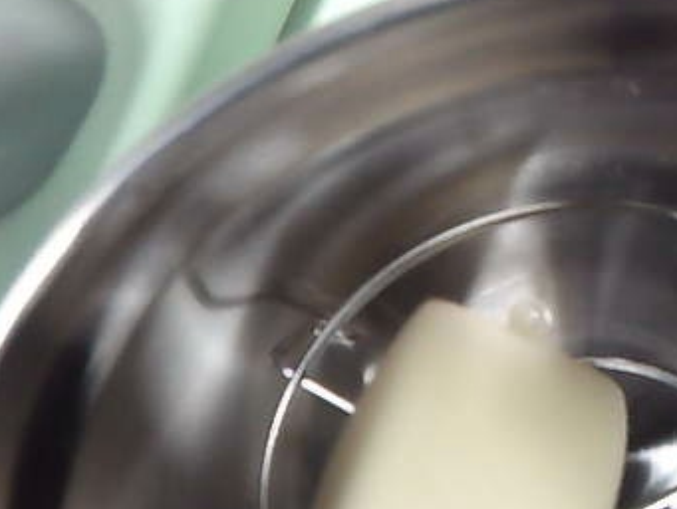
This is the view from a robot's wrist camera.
Say the depth of the spot at (388, 482). A rough figure will do. Answer: Close to 10 cm.
how far is it the steel pot @ (128, 317) to the spot at (388, 482)
A rough figure will do. Answer: Approximately 4 cm.
Please report the distance between the lens and the steel pot @ (128, 317). A rough figure will do. Answer: The camera is 11 cm from the steel pot @ (128, 317).
Let me know the depth of the spot at (161, 84). A rough figure will do. Answer: Somewhere near 14 cm.
The spot at (128, 74) — depth? A rough figure will do. Answer: The depth is 14 cm.
Does the camera see the spot at (276, 110) at a greater distance than the spot at (552, 239)? Answer: No.
What's the depth of the spot at (517, 281) in this frame? A rough figure will do. Answer: 14 cm from the camera.
The spot at (614, 291) — depth? A rough figure will do. Answer: 14 cm, roughly.
